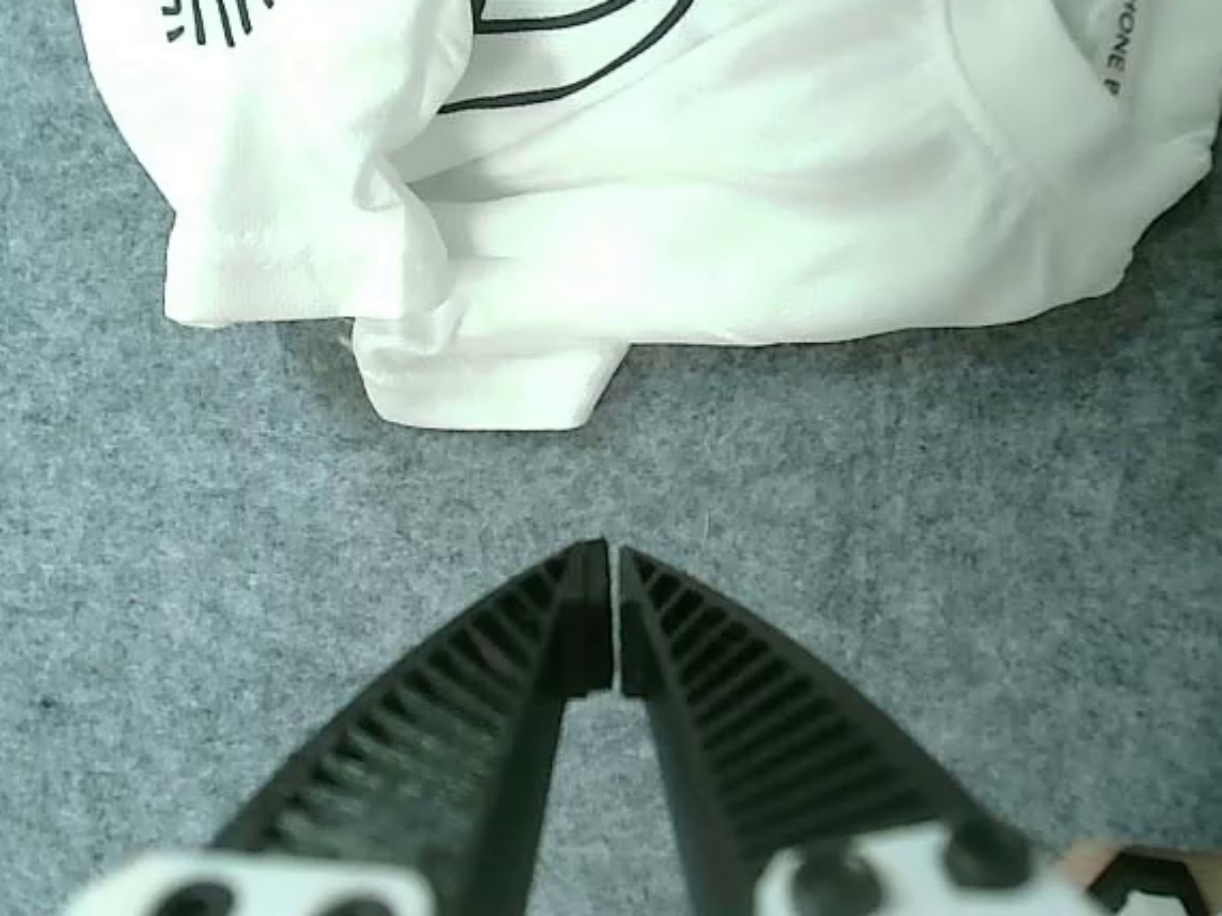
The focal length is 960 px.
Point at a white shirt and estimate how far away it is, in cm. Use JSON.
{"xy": [692, 127], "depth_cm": 19.4}
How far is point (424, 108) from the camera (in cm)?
18.8
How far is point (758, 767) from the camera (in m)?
0.089
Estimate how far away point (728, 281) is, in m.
0.193
